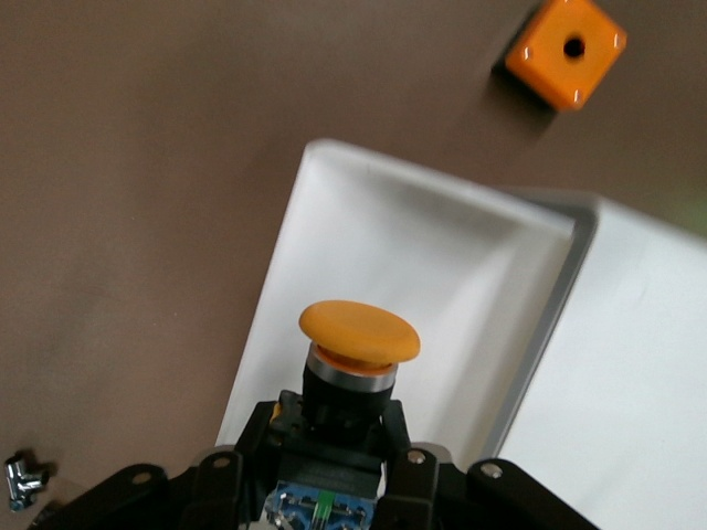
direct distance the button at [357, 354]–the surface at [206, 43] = 380 millimeters.
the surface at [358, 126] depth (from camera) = 429 millimeters.
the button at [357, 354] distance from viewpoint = 129 millimeters.
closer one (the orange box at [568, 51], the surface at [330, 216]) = The surface at [330, 216].
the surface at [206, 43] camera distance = 394 millimeters.
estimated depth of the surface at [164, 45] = 390 millimeters.
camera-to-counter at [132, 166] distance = 412 millimeters.
